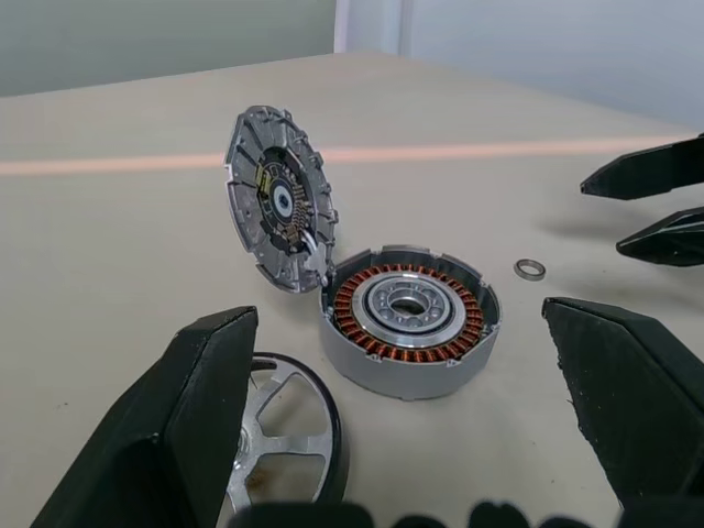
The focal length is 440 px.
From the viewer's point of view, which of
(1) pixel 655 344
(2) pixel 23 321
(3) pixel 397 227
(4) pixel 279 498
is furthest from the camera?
(3) pixel 397 227

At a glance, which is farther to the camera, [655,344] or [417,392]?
[417,392]

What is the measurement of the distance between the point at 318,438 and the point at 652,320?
0.110 meters

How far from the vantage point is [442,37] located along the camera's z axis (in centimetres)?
93.3

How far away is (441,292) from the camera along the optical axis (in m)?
0.213

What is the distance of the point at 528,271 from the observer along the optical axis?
273mm

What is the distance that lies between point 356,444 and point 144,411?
12.6 centimetres

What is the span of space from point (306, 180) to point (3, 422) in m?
0.163

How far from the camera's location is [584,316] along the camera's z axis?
8.7 centimetres

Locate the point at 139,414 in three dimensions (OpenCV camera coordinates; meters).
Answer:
(-0.031, 0.021, 0.061)

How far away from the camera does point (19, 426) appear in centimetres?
17.0

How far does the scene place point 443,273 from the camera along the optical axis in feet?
0.757

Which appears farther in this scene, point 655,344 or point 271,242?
point 271,242

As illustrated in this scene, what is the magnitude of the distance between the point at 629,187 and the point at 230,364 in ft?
0.878

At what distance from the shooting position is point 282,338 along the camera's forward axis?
0.216m

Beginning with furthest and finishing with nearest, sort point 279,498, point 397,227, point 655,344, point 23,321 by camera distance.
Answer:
point 397,227 → point 23,321 → point 279,498 → point 655,344

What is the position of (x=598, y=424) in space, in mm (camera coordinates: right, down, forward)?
(46, 30, 81)

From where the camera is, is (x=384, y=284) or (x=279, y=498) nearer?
(x=279, y=498)

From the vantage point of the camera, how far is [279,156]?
0.659 feet

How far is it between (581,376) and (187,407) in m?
0.075

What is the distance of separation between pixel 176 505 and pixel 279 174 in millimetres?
157

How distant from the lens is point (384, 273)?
8.73 inches

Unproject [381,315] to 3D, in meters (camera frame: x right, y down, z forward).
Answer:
(0.012, 0.022, 0.200)
